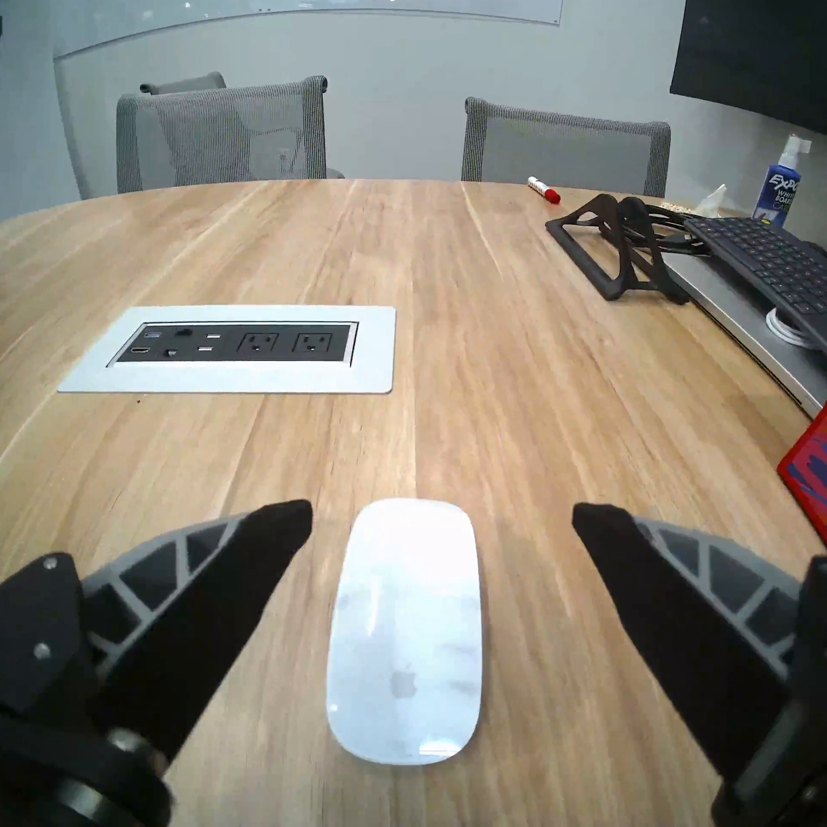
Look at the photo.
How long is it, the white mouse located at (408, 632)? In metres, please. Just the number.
0.109
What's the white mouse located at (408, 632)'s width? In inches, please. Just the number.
2.3
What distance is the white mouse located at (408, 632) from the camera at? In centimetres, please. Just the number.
14.9
